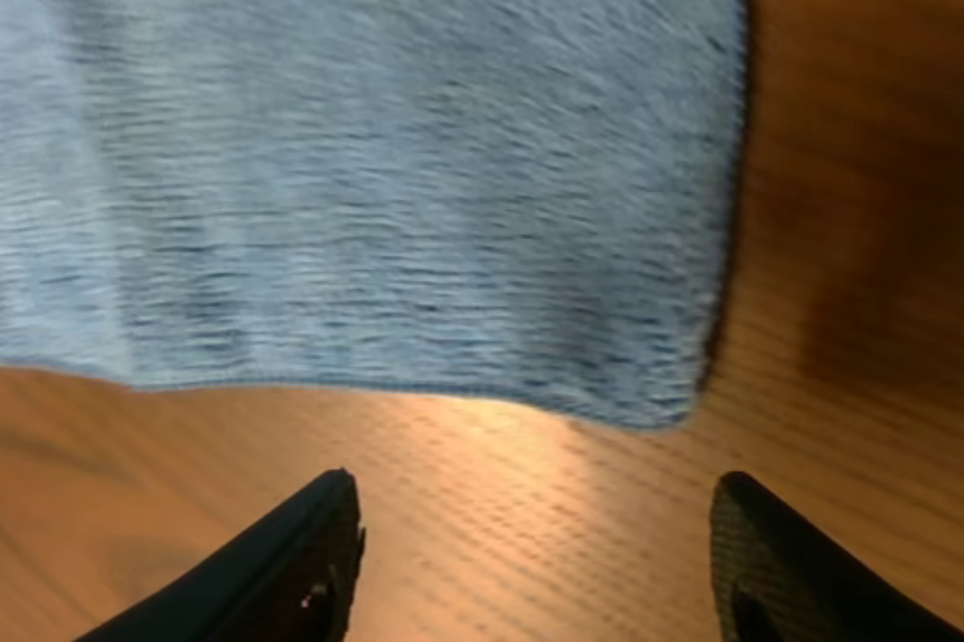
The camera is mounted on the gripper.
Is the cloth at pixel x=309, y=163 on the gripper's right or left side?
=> left
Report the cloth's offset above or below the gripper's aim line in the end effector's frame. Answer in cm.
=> up 3.9cm
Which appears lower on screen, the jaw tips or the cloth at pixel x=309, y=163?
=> the jaw tips
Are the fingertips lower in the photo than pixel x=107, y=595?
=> no
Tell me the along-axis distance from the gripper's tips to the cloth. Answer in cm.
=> approx. 6.4cm
